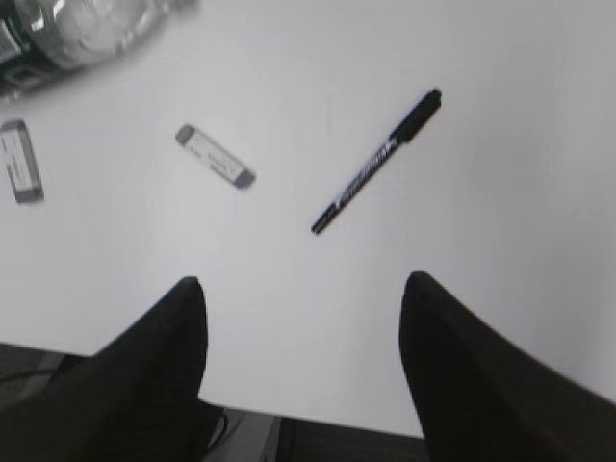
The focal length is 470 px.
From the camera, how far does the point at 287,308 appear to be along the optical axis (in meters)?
0.36

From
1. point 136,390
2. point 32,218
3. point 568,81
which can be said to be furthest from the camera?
point 32,218

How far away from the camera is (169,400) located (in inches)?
3.66

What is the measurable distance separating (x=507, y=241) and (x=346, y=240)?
0.12 m

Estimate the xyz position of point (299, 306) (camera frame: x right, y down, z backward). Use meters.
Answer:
(-0.008, 0.071, -0.362)

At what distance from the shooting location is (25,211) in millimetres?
361

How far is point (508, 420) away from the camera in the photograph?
64 millimetres

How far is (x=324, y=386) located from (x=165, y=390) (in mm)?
299

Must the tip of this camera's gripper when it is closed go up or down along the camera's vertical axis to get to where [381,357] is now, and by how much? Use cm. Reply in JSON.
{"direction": "down", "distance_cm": 8.5}

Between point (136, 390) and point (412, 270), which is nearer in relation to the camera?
point (136, 390)

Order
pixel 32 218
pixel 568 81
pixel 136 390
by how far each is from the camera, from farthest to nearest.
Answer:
pixel 32 218 > pixel 568 81 > pixel 136 390

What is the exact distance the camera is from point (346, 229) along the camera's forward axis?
0.35m

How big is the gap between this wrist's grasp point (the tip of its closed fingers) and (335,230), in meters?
0.23

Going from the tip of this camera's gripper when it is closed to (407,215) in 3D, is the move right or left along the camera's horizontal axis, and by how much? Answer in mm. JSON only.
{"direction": "right", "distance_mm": 74}

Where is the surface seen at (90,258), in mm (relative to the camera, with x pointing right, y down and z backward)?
(-167, 34, -364)

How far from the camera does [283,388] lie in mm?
370

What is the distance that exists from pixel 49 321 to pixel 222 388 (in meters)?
0.14

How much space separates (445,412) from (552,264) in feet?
0.99

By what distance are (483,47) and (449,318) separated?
0.966 ft

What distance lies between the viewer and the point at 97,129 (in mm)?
353

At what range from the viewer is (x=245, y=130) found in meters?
0.35

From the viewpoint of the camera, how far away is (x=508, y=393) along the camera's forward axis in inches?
2.77

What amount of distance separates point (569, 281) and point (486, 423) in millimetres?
325

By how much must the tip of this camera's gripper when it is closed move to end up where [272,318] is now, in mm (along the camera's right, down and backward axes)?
(-27, 55, -242)

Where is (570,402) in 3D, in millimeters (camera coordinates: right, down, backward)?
(37, 27, -68)

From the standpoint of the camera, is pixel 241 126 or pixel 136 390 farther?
pixel 241 126

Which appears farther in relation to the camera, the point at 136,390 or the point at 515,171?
the point at 515,171
